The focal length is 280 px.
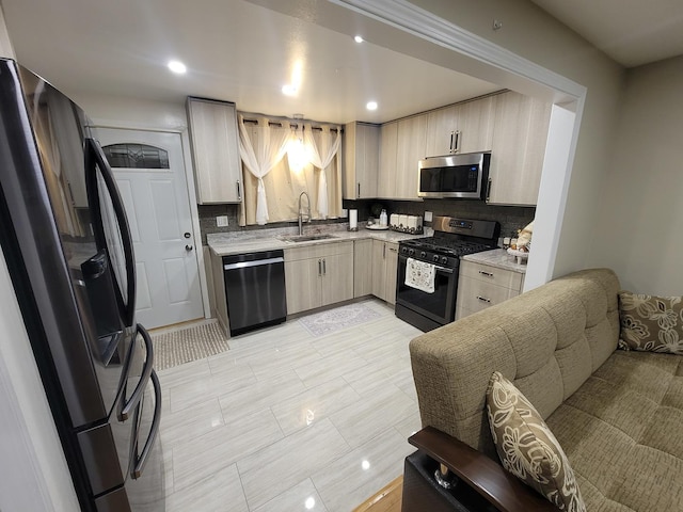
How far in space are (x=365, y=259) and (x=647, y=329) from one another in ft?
8.54

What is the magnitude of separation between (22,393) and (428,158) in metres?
3.31

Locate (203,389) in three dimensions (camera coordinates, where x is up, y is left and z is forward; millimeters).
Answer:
(-1081, 1115, 2254)

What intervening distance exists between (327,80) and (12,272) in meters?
2.24

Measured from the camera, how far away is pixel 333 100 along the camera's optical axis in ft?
9.07

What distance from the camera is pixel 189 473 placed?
62.5 inches

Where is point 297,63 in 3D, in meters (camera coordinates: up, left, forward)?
(1.34, 0.31, 1.94)

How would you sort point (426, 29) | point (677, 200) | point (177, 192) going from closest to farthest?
point (426, 29)
point (677, 200)
point (177, 192)

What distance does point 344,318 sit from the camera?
11.4ft

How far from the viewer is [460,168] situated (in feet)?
9.25

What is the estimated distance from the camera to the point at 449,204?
3.36 metres

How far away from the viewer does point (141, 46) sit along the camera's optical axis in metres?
1.68

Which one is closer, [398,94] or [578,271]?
[578,271]

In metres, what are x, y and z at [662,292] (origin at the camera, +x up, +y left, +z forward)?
(-0.28, -2.40, 2.09)

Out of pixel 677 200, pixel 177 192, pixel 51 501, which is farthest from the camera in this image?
pixel 177 192

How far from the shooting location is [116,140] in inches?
107

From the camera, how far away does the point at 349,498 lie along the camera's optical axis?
144 cm

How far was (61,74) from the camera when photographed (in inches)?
80.9

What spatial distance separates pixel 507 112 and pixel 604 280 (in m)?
1.55

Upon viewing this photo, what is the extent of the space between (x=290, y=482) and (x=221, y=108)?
316 cm

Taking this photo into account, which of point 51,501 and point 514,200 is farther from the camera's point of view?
point 514,200

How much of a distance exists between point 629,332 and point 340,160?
3.35 meters
